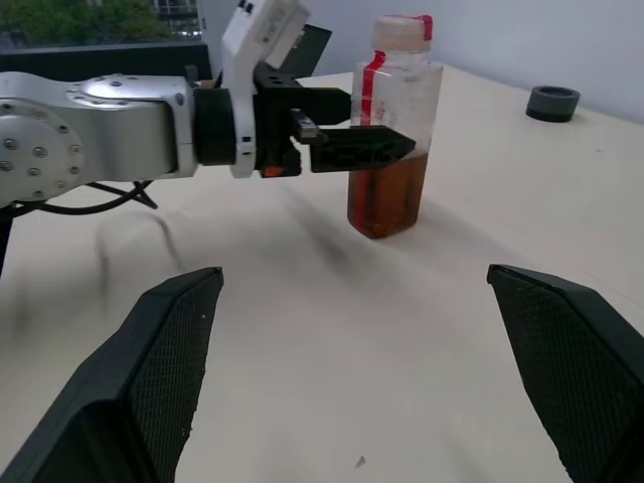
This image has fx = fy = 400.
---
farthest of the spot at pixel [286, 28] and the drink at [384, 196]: the drink at [384, 196]
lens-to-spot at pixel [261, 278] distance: 0.29 m
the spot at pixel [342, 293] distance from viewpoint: 0.28 m
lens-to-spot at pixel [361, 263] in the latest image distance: 0.30 m
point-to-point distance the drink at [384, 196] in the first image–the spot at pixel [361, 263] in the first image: 0.05 m
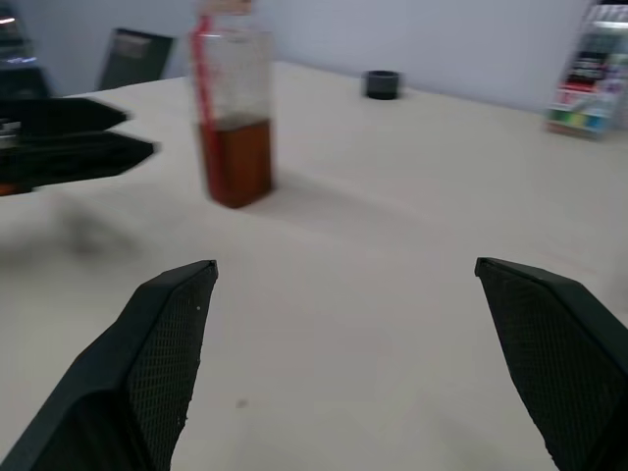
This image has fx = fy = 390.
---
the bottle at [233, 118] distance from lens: 0.29 m
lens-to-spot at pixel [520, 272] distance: 0.08 m
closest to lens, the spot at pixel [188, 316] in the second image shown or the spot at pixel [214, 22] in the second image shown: the spot at pixel [188, 316] in the second image shown
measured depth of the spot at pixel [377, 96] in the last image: 0.62 m
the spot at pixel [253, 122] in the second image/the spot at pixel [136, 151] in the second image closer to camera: the spot at pixel [136, 151] in the second image
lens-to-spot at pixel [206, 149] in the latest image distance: 0.30 m
